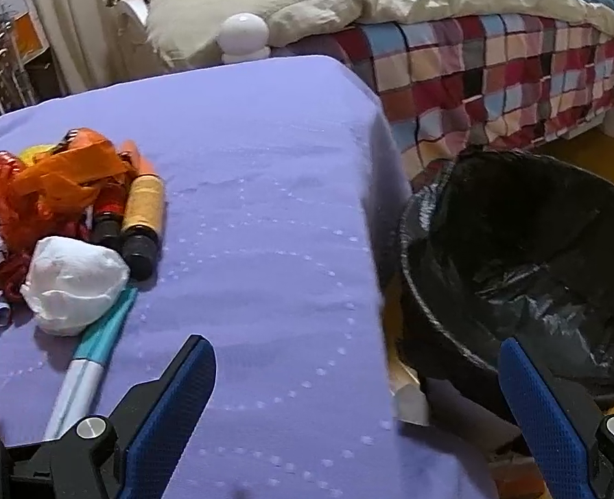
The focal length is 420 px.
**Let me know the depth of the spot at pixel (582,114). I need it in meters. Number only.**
0.996

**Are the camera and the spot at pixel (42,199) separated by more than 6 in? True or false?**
true

